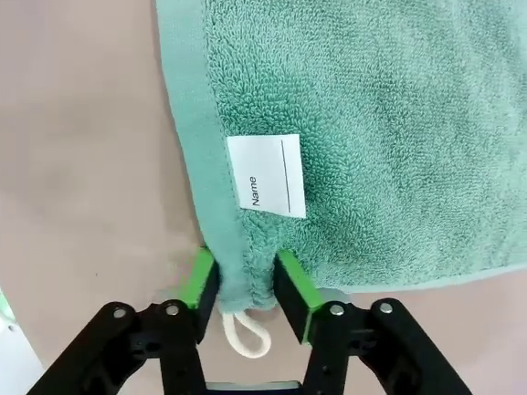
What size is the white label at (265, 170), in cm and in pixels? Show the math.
True size ≈ 3.2 cm
Endpoints: (263, 136), (269, 212)
Apparent size = √((269 - 263)² + (212 - 136)²) = 76 px
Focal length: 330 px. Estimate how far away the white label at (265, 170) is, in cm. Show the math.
Depth = focal length · true size / apparent size = 330 · 3.2 / 76 = 13.9 cm
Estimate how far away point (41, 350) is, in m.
0.192
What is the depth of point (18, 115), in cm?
12.7
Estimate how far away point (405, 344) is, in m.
0.081
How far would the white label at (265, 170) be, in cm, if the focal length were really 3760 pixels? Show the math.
Depth = focal length · true size / apparent size = 3760 · 3.2 / 76 = 158.3 cm
